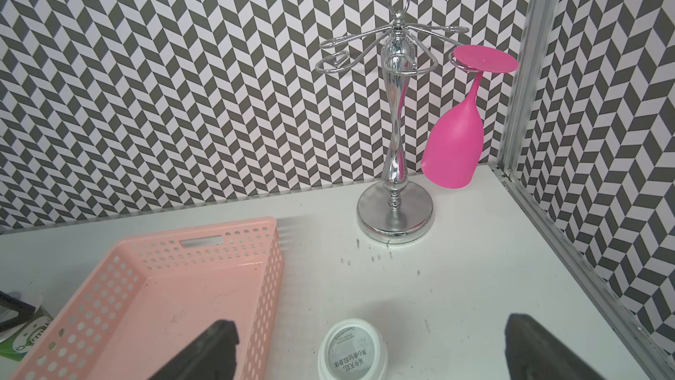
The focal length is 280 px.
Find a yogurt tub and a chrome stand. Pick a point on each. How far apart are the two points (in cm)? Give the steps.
Yogurt tub: pixel (353, 352), depth ≈ 30.2 cm
Chrome stand: pixel (395, 205), depth ≈ 51.7 cm
Gap in the image plane ≈ 14.6 cm
Depth gap = 51.7 - 30.2 = 21.5 cm
Total distance = √(gap in the image plane² + depth gap²) = √(14.6² + 21.5²) = 26.0 cm
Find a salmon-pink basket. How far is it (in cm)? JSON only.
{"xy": [171, 281], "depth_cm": 45.5}
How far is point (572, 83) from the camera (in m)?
0.465
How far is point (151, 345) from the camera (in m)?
0.376
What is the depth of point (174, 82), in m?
0.494
